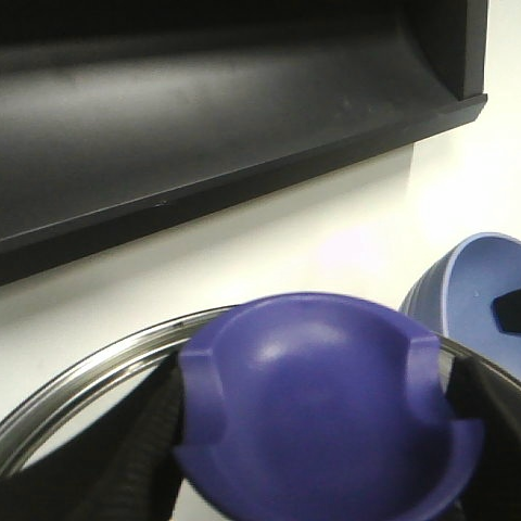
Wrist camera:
Would it be wrong to say the dark range hood is in the left half of the picture?
[a] yes [b] no
[b]
After a quarter turn to the right, which edge would the dark range hood be closer to, the bottom or top?
[a] bottom [b] top
[b]
Assuming identical actual sizes, which would cover more pixels: the purple lid knob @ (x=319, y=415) or the dark range hood?
[a] the dark range hood [b] the purple lid knob
[b]
Going from the bottom of the image toward the top, which do you get to later: the dark range hood or the purple lid knob?
[a] the dark range hood [b] the purple lid knob
[a]
